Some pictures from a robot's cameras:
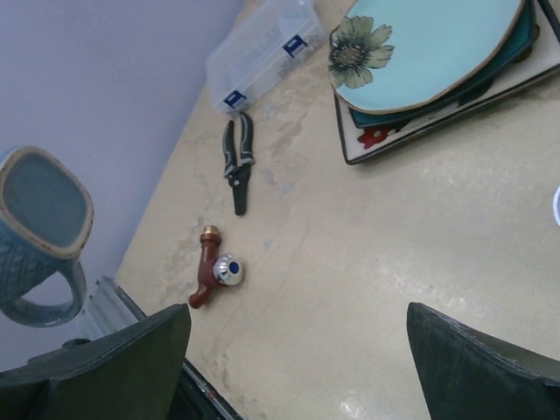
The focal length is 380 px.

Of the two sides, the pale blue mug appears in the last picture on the left.
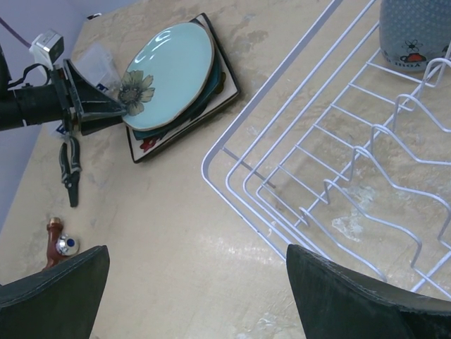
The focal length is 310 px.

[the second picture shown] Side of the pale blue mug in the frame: right.
